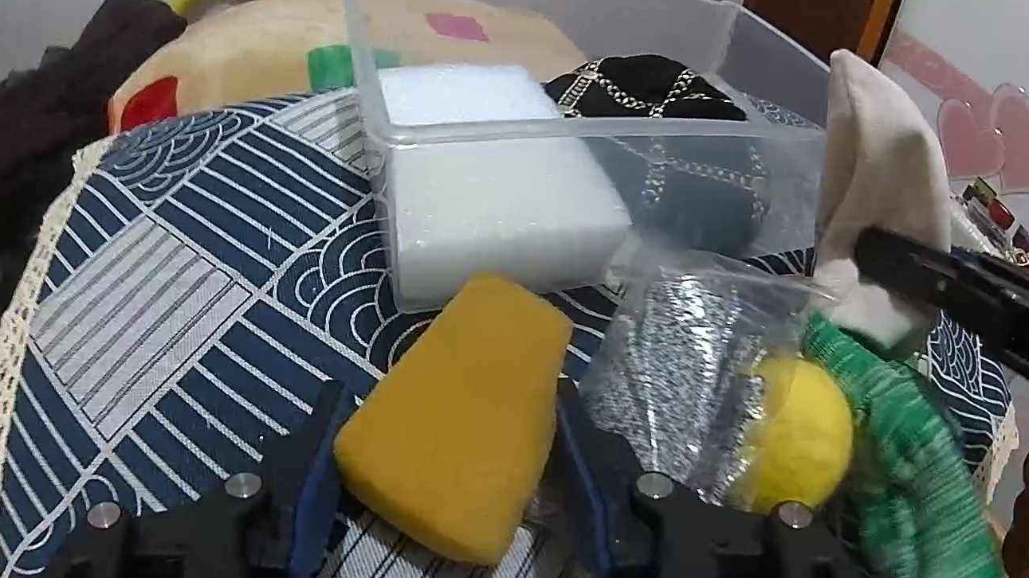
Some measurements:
- Could a parallel gripper set to 2 centimetres close around the yellow sponge at (x=448, y=443)? (yes/no)
- No.
- quick check: the white cloth at (x=859, y=180) or the yellow sponge at (x=448, y=443) closer to cam?
- The yellow sponge is nearer.
